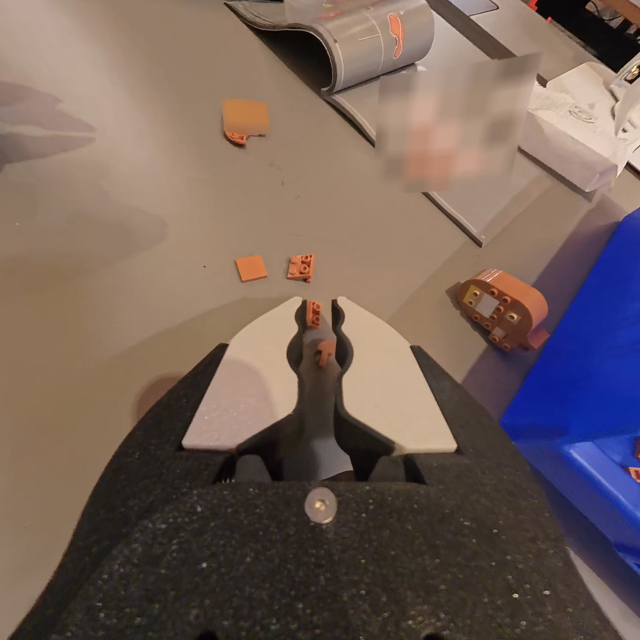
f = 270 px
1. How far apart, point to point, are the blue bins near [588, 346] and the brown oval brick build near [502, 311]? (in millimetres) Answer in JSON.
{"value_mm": 44}
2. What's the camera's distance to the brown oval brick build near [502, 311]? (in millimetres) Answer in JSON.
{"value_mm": 162}
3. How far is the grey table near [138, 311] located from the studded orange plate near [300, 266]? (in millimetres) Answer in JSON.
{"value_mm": 96}
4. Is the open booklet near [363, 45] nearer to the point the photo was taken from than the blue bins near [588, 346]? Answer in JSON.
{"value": false}
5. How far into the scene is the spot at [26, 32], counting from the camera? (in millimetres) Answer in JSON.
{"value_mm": 205}
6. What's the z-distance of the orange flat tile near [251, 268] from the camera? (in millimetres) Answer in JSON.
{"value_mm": 168}
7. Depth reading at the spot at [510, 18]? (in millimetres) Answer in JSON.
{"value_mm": 377}
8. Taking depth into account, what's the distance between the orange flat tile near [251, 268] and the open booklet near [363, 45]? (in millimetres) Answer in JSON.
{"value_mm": 218}
